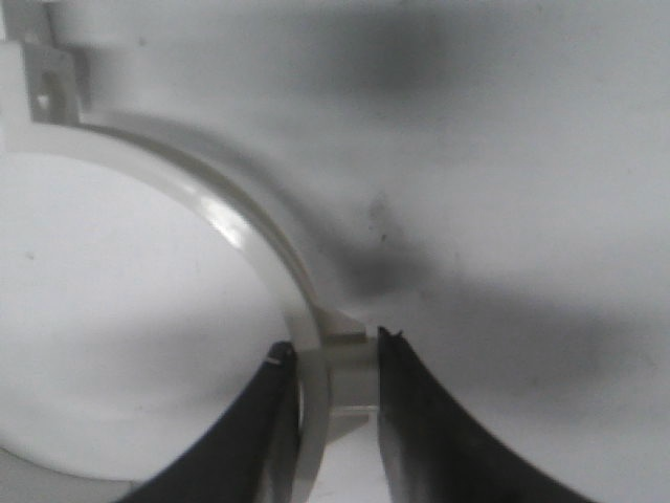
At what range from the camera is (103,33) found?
0.12m

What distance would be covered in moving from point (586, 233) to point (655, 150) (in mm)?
27

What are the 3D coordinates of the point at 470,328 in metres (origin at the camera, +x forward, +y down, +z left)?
(0.147, 0.025, -0.040)

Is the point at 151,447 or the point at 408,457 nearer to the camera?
the point at 408,457

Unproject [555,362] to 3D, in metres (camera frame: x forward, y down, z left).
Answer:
(0.151, 0.036, -0.065)

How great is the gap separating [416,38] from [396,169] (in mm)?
32

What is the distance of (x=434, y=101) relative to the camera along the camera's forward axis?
132 millimetres

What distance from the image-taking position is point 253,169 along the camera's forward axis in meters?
0.13

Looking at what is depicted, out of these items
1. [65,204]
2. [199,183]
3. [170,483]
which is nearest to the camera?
[170,483]

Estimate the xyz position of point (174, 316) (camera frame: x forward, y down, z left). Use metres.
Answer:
(0.142, 0.021, 0.043)

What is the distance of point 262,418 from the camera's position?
0.08 m

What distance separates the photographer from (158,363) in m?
0.14

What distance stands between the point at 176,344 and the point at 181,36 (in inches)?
3.18

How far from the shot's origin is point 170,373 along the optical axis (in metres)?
0.15

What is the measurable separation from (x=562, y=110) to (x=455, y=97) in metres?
0.03

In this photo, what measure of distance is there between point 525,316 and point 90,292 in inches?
4.73

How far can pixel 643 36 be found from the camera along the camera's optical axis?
0.427 feet

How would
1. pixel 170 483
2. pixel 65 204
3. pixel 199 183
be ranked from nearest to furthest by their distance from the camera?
pixel 170 483 < pixel 199 183 < pixel 65 204

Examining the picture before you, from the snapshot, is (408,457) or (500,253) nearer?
(408,457)

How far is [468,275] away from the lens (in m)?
0.14

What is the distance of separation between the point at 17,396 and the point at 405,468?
117 mm

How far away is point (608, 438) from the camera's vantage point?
0.16 m
